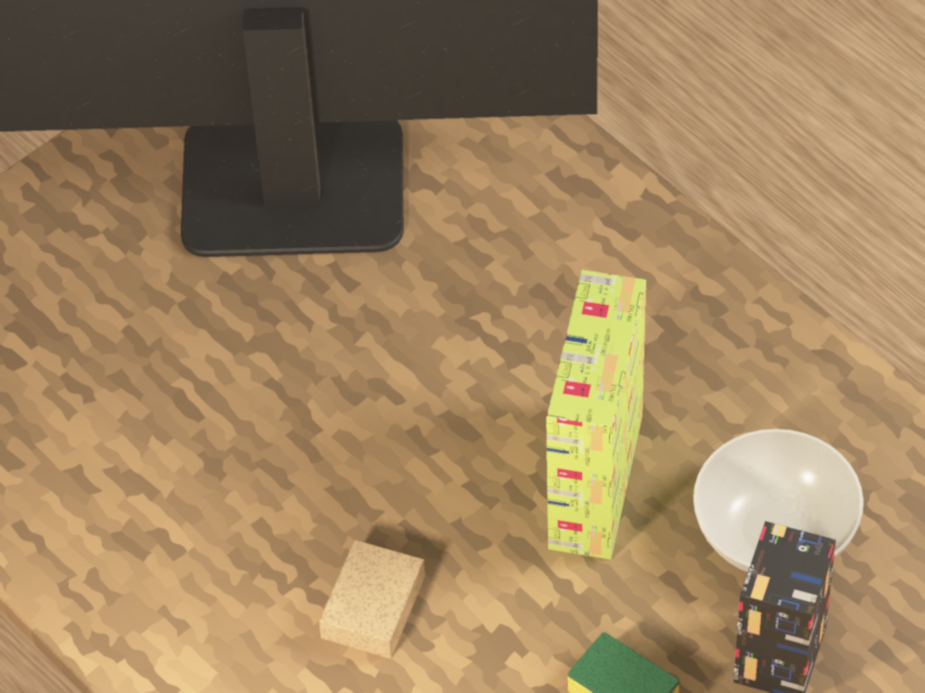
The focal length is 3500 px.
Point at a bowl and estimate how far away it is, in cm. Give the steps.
Position in the image: (775, 492)
Edges: (694, 510), (859, 484)
Size in the image = √((859 - 694)² + (510 - 484)²) = 167 px
Physical size ≈ 15.3 cm
Distance = focal length · physical size / size in the image = 3500 · 15.3 / 167 = 320.7 cm
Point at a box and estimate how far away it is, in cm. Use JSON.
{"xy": [783, 609], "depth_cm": 302.3}
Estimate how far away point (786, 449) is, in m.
3.254
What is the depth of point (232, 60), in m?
3.321
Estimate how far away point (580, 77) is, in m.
3.349
